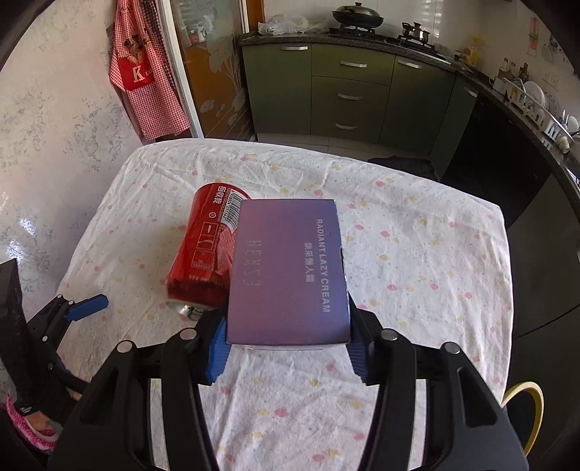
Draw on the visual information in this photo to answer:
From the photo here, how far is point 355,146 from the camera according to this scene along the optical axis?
1.392 meters

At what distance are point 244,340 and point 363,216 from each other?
192mm

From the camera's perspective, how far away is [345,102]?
1129 mm

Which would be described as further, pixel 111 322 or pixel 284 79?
pixel 284 79

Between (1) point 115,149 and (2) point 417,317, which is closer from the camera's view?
(2) point 417,317

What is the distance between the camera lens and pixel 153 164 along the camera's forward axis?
29.1cm

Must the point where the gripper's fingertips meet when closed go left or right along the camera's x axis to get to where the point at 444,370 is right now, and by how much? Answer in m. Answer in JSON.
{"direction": "right", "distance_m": 0.051}

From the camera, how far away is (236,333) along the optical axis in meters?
0.087

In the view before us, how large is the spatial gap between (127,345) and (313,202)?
0.114m

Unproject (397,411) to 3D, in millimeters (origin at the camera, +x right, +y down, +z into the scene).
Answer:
(29, 45, 39)

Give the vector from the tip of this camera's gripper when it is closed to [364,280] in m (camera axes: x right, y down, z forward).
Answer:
(0.070, 0.004, 0.066)

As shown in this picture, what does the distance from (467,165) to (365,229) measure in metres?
1.090

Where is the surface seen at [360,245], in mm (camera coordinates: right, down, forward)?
(73, 8, 216)

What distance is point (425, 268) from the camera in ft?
0.642

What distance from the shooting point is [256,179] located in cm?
26.4

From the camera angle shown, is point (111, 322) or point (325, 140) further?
point (325, 140)

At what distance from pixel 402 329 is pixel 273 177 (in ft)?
0.710

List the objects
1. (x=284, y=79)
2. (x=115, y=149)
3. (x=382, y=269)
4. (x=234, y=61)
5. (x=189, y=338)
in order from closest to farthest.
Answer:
(x=189, y=338)
(x=382, y=269)
(x=115, y=149)
(x=234, y=61)
(x=284, y=79)

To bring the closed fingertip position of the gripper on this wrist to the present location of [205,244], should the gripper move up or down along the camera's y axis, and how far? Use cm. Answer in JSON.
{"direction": "up", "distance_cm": 3.2}

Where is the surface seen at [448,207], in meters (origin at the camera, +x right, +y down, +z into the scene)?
(0.195, -0.036, 0.216)

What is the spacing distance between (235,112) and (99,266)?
1.224m

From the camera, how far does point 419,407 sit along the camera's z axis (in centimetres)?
12.4

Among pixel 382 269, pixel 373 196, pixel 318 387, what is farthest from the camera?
pixel 373 196

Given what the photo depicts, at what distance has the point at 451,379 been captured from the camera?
0.145ft

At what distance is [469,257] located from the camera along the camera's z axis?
192mm

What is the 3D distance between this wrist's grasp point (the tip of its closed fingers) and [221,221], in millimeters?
76

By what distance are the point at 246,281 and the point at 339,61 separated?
132.0 cm
